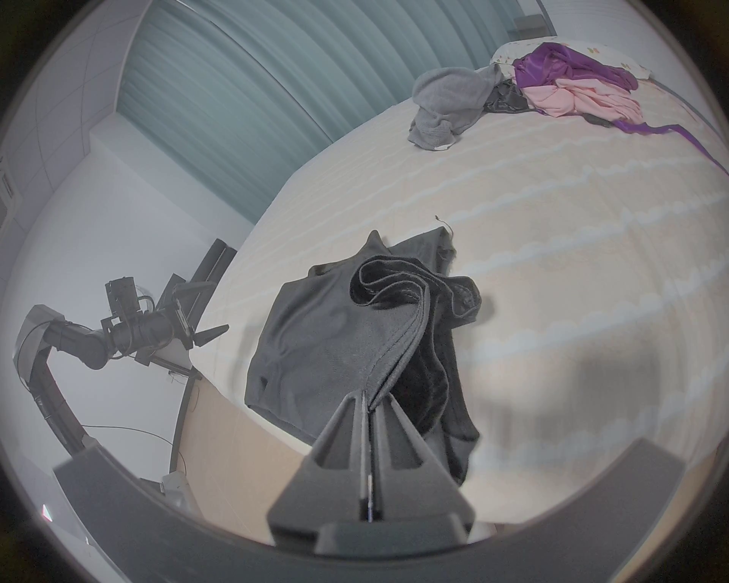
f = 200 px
(1) Distance from camera to the spot at pixel 300,189: does it exceed 10 inches? (yes/no)
Solution: yes
(2) does the spot at pixel 497,426 sit closer to the lens than the spot at pixel 339,312 does
(yes/no)
Solution: yes
(3) The spot at pixel 284,243 is how far from the camera, in inches?
Solution: about 20.2 inches
(4) How far is the spot at pixel 475,363 from where the picture was taken, in inches?
Solution: about 5.1 inches
(5) What's the camera's distance to the spot at pixel 351,146, in inches?
Solution: about 28.3 inches
(6) Report the point-to-point distance between the spot at pixel 497,426 and the spot at pixel 474,166. In inches, please.
Solution: about 12.2 inches
(7) Measure the spot at pixel 475,363 to the spot at pixel 300,189, straight line. In inches, please.
Solution: about 35.5 inches
(8) Where along the depth axis is the spot at pixel 474,166, counting from the camera, in inches?
Solution: about 9.1 inches
